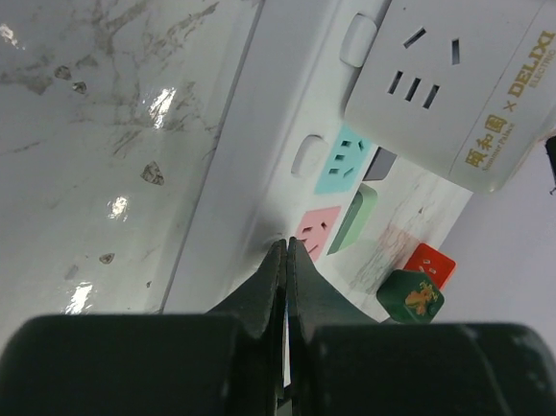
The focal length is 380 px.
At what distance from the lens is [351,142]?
0.156 m

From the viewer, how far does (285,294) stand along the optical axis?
9.5cm

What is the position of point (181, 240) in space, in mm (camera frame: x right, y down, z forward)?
(-39, 13, 156)

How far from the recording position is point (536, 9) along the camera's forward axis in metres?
0.096

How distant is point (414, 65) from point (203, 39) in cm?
6.6

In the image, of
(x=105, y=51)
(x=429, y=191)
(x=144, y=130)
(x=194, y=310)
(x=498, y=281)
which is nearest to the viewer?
(x=105, y=51)

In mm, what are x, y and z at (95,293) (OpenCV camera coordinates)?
(-65, 31, 137)

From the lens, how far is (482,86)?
0.345ft

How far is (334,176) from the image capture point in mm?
160

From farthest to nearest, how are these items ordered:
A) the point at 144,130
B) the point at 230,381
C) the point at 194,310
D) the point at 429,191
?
the point at 429,191, the point at 194,310, the point at 144,130, the point at 230,381

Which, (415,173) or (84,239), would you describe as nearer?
(84,239)

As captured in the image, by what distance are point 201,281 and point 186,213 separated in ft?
0.090

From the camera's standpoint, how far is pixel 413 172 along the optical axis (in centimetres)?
35.3

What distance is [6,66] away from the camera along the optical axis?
83 millimetres

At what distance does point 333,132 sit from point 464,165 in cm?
4.9

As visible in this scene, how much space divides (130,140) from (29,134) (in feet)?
0.088

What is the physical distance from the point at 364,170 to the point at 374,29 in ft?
0.242

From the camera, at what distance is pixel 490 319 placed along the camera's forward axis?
0.774 m

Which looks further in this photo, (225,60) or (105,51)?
(225,60)

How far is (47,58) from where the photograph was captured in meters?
0.088

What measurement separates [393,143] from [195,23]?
73mm

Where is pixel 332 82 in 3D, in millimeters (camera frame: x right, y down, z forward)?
(18, -42, 123)

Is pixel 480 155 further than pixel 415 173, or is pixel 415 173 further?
pixel 415 173
